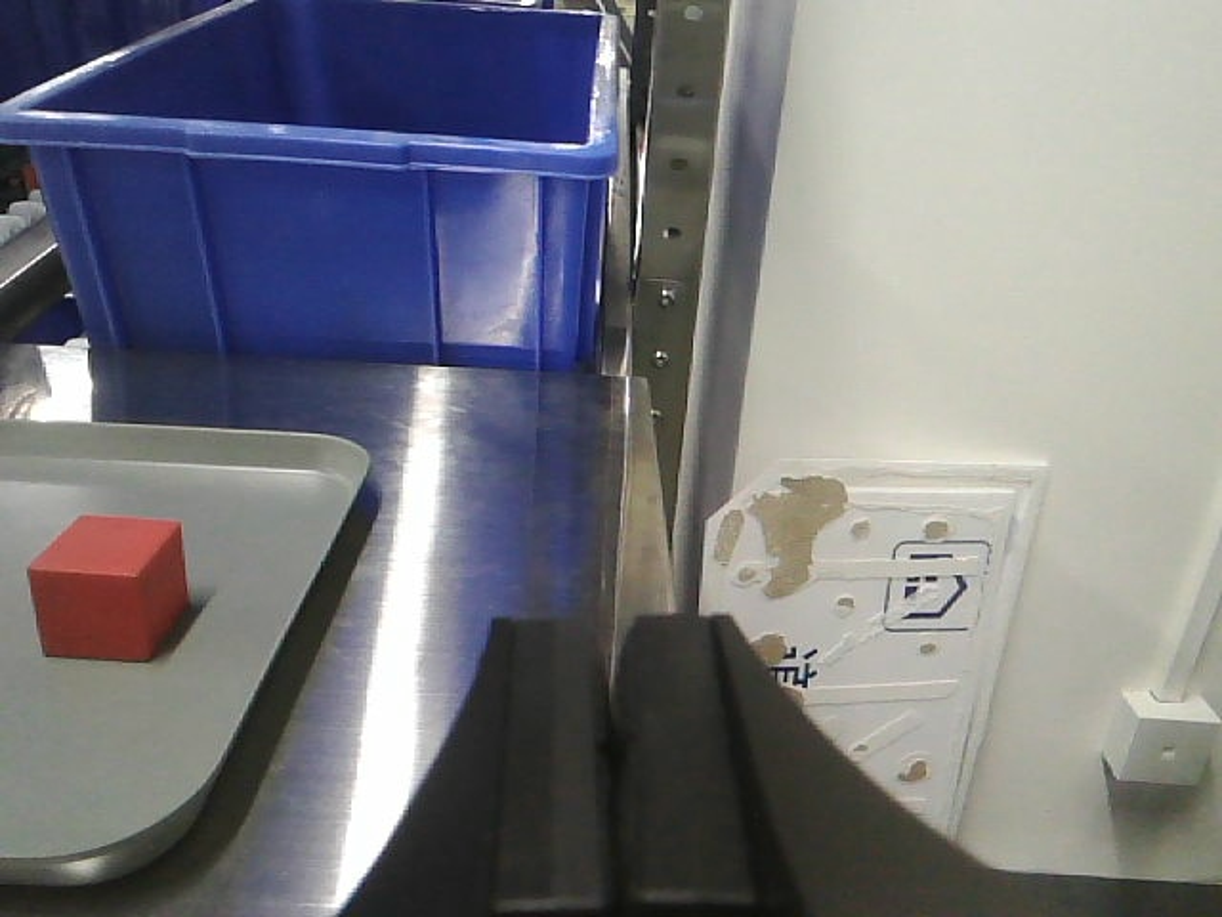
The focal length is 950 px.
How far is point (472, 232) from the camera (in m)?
0.562
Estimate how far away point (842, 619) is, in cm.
90.2
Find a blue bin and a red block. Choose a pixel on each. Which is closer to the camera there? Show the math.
Blue bin: pixel (358, 180), depth ≈ 54.3 cm
Red block: pixel (107, 583), depth ≈ 31.4 cm
Comparison: 31.4 < 54.3
Closer to the camera: red block
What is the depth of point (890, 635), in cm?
91.3
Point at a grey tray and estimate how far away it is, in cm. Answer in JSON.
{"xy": [111, 746], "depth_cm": 29.5}
